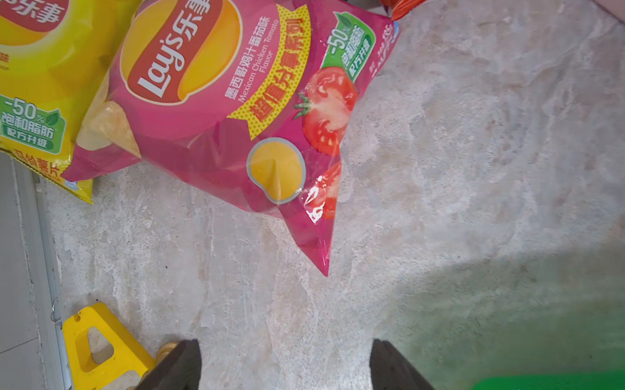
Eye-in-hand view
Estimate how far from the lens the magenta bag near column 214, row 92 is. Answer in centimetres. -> That's 16.0 cm.
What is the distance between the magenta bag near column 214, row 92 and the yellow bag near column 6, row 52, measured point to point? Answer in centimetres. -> That's roughly 18.4 cm.
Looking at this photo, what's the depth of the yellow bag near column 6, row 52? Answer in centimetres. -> It's roughly 18.2 cm from the lens.
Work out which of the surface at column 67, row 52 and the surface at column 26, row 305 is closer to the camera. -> The surface at column 67, row 52 is closer to the camera.
